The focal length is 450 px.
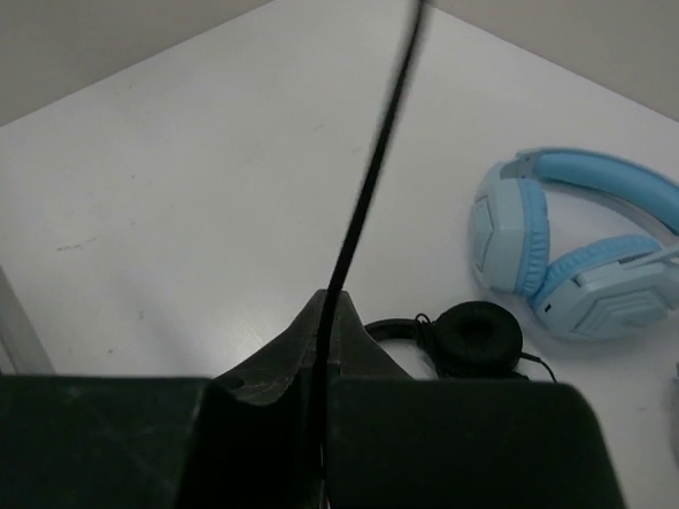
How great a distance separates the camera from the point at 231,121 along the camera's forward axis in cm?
57.5

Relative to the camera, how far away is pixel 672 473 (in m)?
0.324

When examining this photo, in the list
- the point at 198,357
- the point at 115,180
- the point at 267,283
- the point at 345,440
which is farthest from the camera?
the point at 115,180

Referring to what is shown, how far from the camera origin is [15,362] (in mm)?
413

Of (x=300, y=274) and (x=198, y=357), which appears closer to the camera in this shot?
(x=198, y=357)

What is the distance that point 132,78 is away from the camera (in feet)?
2.104

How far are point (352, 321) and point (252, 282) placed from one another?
13.28 inches

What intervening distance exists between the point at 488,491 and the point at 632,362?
42.1 cm

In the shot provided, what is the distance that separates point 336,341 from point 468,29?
69.9 cm

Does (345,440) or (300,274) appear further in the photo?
(300,274)

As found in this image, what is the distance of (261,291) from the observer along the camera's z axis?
43.4 centimetres

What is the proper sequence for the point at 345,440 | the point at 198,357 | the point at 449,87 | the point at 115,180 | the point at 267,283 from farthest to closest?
the point at 449,87 > the point at 115,180 > the point at 267,283 > the point at 198,357 > the point at 345,440

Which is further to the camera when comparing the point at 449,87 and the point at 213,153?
the point at 449,87

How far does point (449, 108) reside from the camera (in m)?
0.566

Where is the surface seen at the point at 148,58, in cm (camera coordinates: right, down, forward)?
(-28.5, -29.3, 66.7)

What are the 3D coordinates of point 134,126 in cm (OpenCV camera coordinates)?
(-26.4, -16.5, 58.1)

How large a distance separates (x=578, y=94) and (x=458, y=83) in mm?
153

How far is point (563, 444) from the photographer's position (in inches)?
1.21

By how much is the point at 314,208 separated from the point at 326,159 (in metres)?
0.075

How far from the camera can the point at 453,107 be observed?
1.859 ft

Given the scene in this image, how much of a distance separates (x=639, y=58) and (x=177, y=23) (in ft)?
2.057

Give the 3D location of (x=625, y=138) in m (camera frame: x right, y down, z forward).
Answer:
(0.338, -0.137, 0.517)

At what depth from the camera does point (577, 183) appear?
1.516ft
